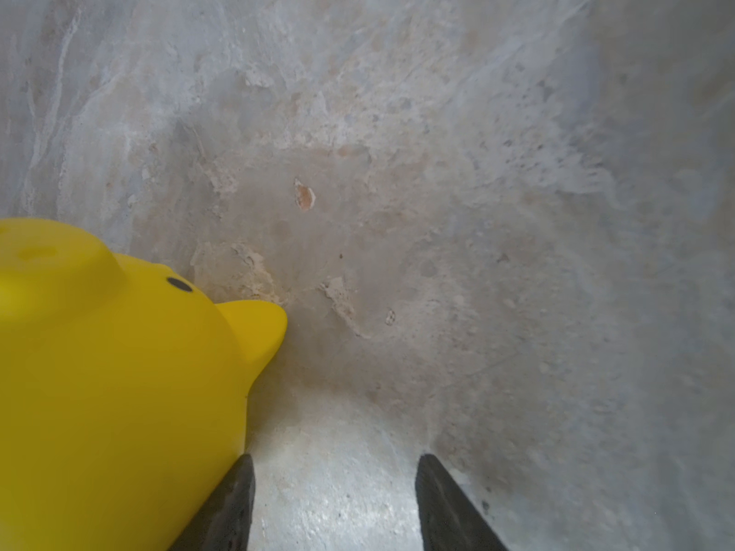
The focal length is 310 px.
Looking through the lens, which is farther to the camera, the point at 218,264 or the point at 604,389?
the point at 218,264

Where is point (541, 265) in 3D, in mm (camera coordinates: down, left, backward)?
(-2, -52, -99)

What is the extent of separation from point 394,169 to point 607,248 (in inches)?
2.63

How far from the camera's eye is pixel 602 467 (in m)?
0.09

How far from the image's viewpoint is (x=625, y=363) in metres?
0.09

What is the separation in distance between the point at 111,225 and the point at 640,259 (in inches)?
9.10

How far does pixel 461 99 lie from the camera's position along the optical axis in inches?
4.24

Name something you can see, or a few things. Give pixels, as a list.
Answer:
- pig (65,381)

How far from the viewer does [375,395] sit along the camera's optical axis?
0.370 ft

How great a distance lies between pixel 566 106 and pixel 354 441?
0.400ft

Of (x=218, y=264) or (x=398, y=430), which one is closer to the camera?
(x=398, y=430)

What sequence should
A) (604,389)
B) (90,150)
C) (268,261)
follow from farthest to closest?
(90,150) → (268,261) → (604,389)

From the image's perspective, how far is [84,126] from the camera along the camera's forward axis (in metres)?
0.17

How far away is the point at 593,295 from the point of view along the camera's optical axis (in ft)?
0.31

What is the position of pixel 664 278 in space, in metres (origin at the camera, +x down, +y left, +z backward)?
(0.001, -0.078, -0.091)

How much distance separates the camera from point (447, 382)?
106 millimetres

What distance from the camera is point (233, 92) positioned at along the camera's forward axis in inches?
5.40

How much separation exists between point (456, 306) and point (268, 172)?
0.299 feet
